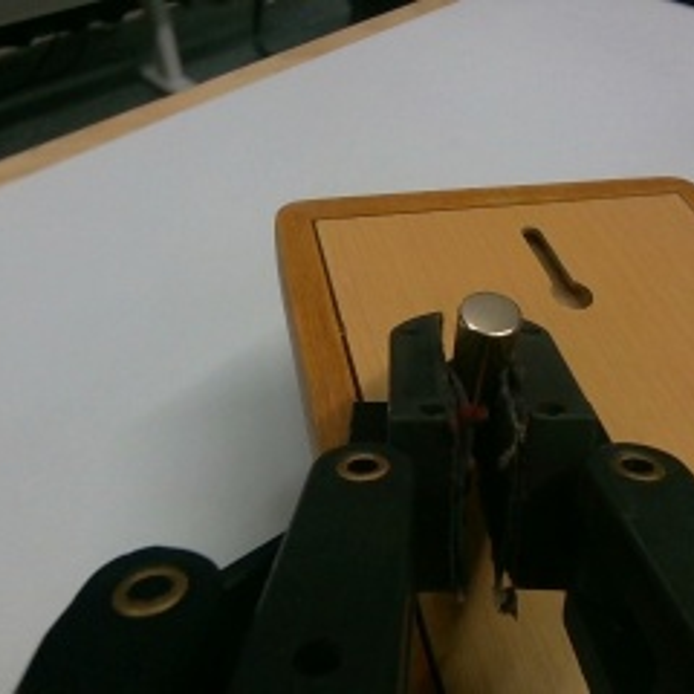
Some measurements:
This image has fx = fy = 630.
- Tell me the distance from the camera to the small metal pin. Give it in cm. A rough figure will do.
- approx. 9 cm
